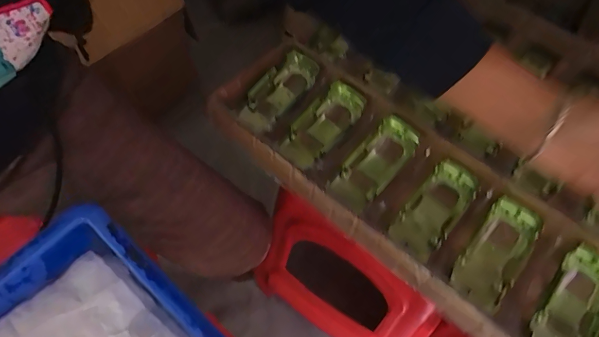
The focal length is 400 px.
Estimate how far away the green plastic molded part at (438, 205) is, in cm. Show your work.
Edge pixels: (467, 170), (404, 247)
Real span ≈ 11.3 cm
Span in the image = √((467 - 404)² + (247 - 170)²) = 99 px
Depth = focal length × real span / span in the image = 400 × 11.3 / 99 = 45.7 cm
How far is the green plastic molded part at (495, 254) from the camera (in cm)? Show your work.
Edge pixels: (528, 208), (467, 299)
Real span ≈ 11.8 cm
Span in the image = √((528 - 467)² + (299 - 208)²) = 110 px
Depth = focal length × real span / span in the image = 400 × 11.8 / 110 = 42.9 cm
